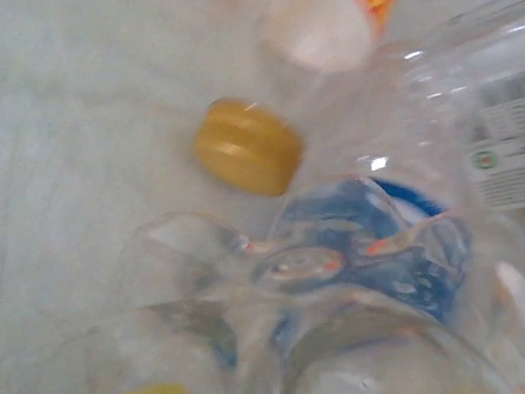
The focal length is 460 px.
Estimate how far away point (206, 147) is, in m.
0.16
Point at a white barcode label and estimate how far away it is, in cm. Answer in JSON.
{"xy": [523, 161], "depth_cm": 25.2}
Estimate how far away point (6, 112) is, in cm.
14.8
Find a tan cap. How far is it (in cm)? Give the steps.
Location: (243, 144)
Endpoints: (202, 124), (295, 170)
Size in the image = sqrt((295 - 202)^2 + (170 - 124)^2) = 104 px
Real size: about 3.7 cm
Distance = focal length * real size / size in the image = 460 * 3.7 / 104 = 16.4 cm
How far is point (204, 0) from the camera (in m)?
0.20
